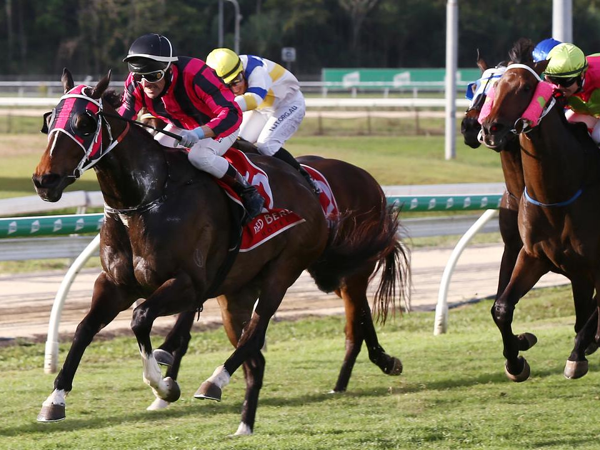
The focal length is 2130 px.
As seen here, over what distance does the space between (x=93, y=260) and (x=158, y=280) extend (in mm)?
13094

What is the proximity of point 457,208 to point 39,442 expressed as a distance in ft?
28.8

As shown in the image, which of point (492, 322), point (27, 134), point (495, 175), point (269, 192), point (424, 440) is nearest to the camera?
point (424, 440)

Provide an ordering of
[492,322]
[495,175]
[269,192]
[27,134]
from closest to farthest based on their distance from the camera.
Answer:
[269,192]
[492,322]
[495,175]
[27,134]

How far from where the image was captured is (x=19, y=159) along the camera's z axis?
1730 inches

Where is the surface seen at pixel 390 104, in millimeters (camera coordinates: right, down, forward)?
(2765, -3678, 64783)

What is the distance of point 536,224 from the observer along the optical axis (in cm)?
1129

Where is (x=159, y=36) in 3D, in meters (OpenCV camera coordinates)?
(-0.65, -0.87, 9.87)

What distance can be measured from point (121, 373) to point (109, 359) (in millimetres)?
1387

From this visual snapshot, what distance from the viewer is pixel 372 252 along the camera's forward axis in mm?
12591

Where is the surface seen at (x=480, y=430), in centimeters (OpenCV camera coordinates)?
(82, 94, 971)

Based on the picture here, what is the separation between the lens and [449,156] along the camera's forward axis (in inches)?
1769

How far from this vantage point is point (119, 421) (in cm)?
1059

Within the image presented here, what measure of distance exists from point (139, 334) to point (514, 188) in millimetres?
3188

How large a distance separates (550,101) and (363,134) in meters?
44.9

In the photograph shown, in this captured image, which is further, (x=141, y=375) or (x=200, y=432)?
(x=141, y=375)

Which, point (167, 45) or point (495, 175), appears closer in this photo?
point (167, 45)

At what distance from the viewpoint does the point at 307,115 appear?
60.6 metres

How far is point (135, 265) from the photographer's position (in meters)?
9.69

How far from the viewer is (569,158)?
438 inches

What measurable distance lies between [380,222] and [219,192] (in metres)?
2.63

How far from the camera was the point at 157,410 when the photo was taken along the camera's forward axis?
11118 millimetres

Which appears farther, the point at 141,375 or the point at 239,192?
the point at 141,375
